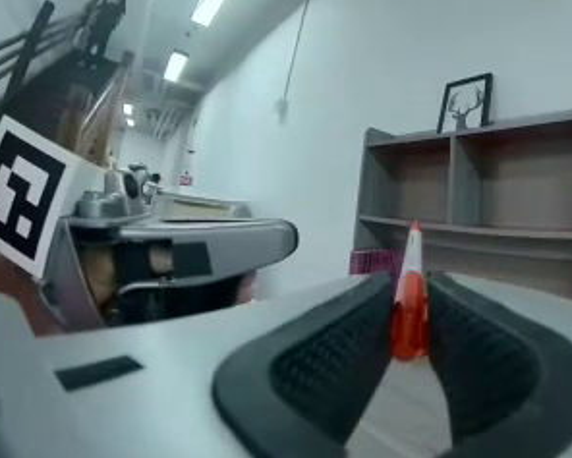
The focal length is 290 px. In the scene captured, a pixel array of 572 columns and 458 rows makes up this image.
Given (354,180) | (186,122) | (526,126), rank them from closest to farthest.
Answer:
(526,126) → (354,180) → (186,122)

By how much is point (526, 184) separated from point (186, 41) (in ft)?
14.024

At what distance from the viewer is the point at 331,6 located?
135.4cm

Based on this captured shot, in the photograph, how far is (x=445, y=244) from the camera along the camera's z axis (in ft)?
2.246

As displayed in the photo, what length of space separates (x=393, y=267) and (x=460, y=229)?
0.347m

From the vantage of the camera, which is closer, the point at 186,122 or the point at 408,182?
the point at 408,182

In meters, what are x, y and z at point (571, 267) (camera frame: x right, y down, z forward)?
(0.544, 0.129, 0.419)

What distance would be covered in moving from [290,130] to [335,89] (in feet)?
1.405

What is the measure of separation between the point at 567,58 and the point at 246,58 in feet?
9.351

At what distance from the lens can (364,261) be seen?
80.2 centimetres

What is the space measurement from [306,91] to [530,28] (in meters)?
1.207

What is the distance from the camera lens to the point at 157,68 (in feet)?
13.896

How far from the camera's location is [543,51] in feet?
1.332

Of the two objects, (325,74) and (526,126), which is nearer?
(526,126)

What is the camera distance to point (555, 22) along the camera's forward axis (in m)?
0.360

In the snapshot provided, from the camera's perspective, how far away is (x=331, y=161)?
4.034 ft

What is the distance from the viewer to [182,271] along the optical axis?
177 millimetres

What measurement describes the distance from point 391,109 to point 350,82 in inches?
13.03

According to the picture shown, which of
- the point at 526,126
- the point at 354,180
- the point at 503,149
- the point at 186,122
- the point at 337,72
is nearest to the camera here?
the point at 526,126

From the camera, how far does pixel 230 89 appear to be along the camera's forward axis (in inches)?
117.84

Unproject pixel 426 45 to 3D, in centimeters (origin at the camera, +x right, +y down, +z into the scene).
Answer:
(43.2, -60.1, 75.1)

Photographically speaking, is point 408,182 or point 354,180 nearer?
point 408,182

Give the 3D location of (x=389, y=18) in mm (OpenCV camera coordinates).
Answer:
(362, -841, 917)
